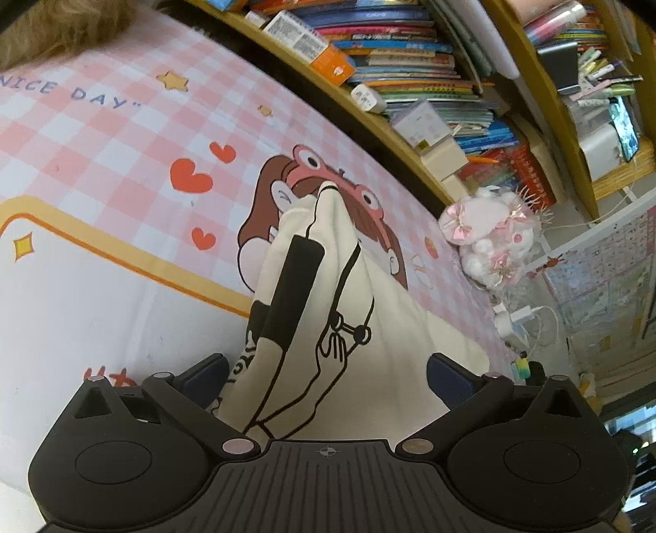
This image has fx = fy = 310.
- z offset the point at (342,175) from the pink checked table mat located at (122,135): 7.3 inches
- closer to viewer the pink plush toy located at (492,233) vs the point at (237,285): the point at (237,285)
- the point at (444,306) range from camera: 15.2 inches
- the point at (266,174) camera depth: 9.7 inches
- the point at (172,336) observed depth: 5.4 inches
